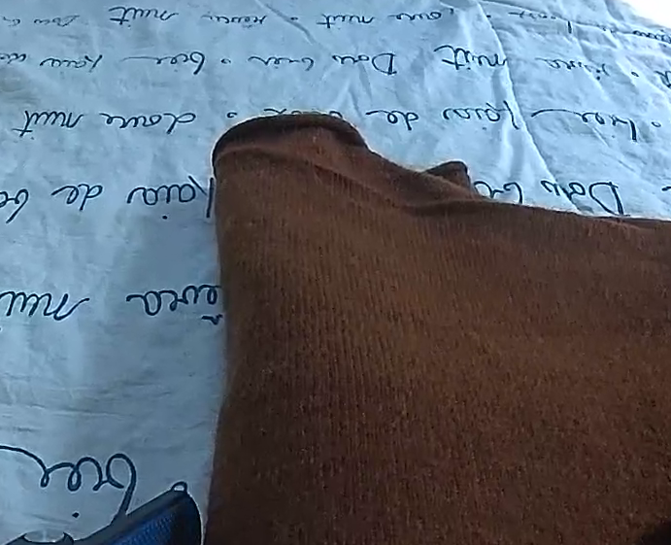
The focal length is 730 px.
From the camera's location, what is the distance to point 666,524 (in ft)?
0.41

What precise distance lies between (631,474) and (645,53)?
14.27 inches

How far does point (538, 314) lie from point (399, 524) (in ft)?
0.29

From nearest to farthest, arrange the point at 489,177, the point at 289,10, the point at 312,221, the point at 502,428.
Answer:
1. the point at 502,428
2. the point at 312,221
3. the point at 489,177
4. the point at 289,10

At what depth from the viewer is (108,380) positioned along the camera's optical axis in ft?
0.67

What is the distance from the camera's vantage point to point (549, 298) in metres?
0.20

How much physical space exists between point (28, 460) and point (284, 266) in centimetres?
8.9

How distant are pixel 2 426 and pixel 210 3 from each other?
1.129ft

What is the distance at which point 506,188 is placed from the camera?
28.7cm

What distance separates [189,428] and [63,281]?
0.288 feet

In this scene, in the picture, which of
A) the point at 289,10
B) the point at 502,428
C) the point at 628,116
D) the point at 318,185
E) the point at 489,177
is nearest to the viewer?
the point at 502,428

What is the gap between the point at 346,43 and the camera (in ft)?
1.34

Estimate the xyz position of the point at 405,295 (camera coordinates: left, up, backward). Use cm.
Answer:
(-1.8, -0.6, -18.5)

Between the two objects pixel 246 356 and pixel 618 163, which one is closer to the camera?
pixel 246 356

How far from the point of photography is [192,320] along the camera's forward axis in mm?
223

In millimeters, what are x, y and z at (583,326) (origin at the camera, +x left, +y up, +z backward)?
(-65, -14, -183)

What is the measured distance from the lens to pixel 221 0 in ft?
1.50

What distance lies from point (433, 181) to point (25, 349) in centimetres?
14.9

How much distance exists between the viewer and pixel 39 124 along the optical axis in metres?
0.34

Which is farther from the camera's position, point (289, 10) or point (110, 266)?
point (289, 10)

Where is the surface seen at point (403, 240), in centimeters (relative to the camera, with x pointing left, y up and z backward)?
(-2.1, 1.0, -22.1)

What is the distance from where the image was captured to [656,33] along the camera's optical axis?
0.44 m

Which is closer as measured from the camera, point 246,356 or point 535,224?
point 246,356
